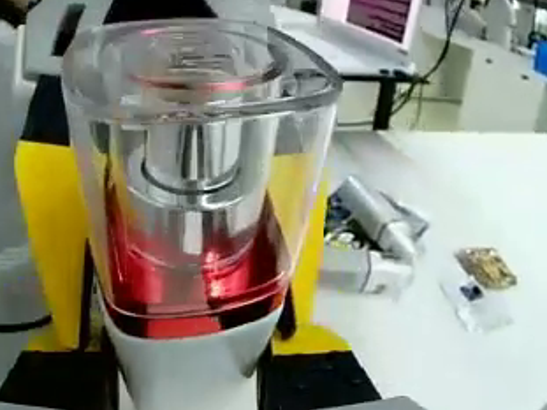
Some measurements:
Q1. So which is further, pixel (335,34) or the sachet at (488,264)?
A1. Pixel (335,34)

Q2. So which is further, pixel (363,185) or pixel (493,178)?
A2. Pixel (493,178)

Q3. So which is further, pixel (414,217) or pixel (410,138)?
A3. Pixel (410,138)

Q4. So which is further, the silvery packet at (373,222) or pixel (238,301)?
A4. The silvery packet at (373,222)

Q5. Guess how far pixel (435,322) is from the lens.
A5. 28.7 centimeters

